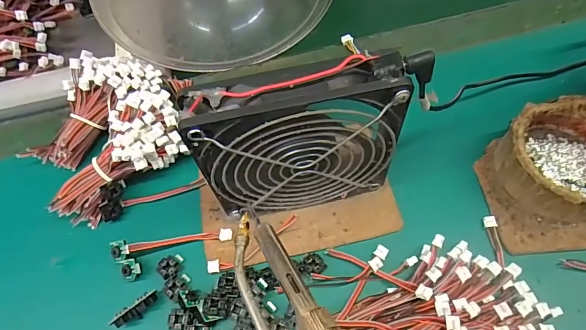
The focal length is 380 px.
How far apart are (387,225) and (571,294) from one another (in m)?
0.124

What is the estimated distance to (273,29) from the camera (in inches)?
13.51

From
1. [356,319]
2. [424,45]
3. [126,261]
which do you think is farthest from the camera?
[424,45]

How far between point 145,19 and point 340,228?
22.3cm

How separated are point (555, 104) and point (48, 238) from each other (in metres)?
0.393

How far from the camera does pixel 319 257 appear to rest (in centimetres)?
26.7

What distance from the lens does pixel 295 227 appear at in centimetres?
28.0

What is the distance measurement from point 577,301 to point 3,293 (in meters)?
0.393

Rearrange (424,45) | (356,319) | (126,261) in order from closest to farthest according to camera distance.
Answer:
(356,319)
(126,261)
(424,45)

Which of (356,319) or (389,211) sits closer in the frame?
(356,319)

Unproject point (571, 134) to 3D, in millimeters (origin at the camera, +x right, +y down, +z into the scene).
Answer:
(218, -24, 297)

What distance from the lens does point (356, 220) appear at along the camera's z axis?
0.281 m

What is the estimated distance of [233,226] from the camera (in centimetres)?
28.4

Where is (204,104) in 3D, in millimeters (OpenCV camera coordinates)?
(-46, -32, 197)

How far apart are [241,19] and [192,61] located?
5.9 cm

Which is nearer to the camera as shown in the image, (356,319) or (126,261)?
(356,319)

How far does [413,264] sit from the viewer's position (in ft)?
0.849

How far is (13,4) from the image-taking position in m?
0.393

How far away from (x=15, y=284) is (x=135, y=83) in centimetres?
17.3

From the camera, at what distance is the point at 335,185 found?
26.4 cm

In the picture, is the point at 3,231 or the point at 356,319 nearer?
the point at 356,319

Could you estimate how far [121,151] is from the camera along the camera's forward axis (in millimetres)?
272

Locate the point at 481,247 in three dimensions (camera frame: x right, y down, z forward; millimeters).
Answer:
(134, 58, 269)
